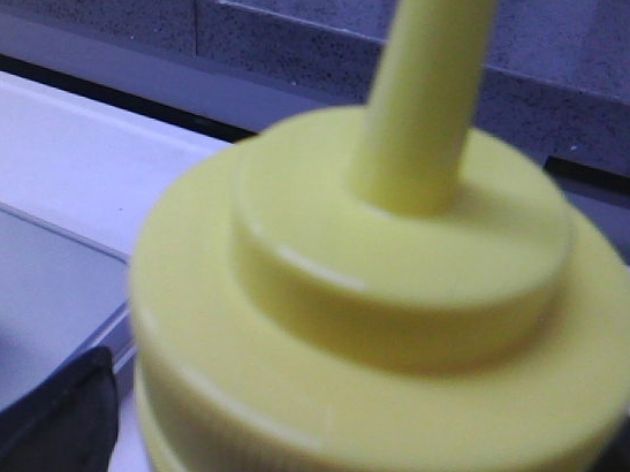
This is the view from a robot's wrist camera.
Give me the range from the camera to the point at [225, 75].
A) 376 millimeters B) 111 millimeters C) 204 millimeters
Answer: A
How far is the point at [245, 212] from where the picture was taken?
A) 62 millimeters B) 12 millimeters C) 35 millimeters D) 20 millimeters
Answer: A
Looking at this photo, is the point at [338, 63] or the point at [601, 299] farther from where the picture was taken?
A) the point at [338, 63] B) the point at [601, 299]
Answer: A
